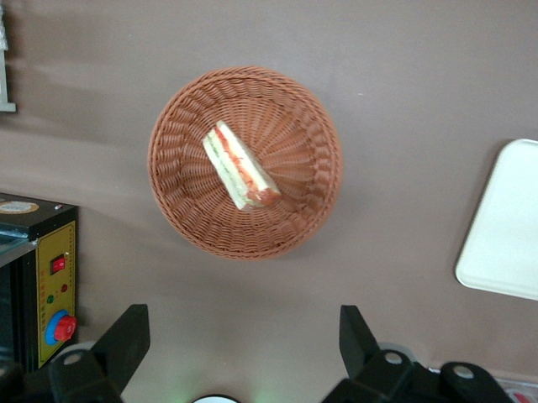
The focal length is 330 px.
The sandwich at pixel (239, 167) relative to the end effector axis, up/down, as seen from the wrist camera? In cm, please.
Go 5.7 centimetres up.
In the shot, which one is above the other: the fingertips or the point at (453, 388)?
The fingertips appear above the point at (453, 388) in the shot.
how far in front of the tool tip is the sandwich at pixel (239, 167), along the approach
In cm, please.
The sandwich at pixel (239, 167) is 29.8 centimetres ahead.
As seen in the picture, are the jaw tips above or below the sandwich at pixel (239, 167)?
In the picture, the jaw tips are below the sandwich at pixel (239, 167).
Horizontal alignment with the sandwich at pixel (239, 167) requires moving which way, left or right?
I'd say left.
